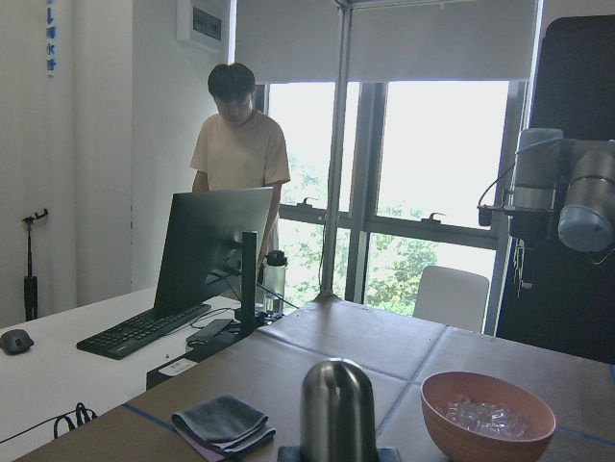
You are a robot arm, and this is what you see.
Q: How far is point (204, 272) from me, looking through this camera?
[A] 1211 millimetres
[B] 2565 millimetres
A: A
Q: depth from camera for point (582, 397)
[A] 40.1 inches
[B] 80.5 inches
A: A
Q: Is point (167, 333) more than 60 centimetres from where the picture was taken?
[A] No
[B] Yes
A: B
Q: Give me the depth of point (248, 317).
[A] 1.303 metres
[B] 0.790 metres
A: A
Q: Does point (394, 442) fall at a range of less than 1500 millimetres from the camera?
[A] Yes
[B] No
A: A
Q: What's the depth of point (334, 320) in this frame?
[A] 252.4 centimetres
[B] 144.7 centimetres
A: B
